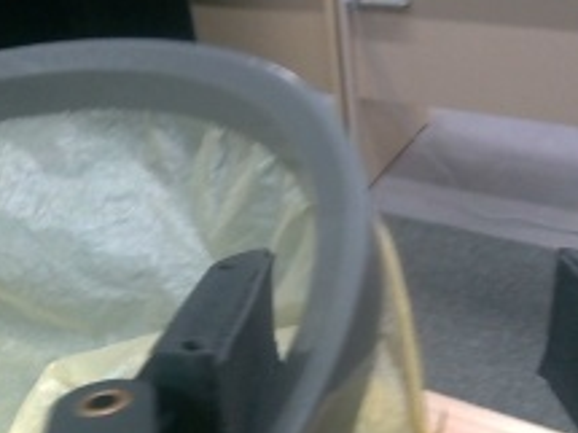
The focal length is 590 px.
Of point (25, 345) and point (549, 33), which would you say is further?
point (549, 33)

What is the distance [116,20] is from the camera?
4.550 feet

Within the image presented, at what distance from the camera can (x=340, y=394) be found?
9.0 cm

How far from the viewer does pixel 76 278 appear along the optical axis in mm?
224

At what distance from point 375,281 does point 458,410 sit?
0.329 metres

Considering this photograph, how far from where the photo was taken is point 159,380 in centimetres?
7.0

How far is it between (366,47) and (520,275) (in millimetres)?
733

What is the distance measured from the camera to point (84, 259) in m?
0.225

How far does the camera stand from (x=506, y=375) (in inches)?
46.56

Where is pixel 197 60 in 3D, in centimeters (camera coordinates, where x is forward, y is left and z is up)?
(22.0, 3.2, 5.6)

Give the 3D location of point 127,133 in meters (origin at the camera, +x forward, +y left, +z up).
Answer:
(0.234, 0.060, 0.031)

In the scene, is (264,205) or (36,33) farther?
(36,33)

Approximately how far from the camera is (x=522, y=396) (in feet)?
3.705

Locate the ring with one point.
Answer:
(329, 211)

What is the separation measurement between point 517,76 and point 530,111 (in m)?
0.100

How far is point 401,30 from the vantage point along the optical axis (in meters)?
1.512

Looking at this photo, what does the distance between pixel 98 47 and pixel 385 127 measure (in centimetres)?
172.7

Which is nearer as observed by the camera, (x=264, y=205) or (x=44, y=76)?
(x=264, y=205)
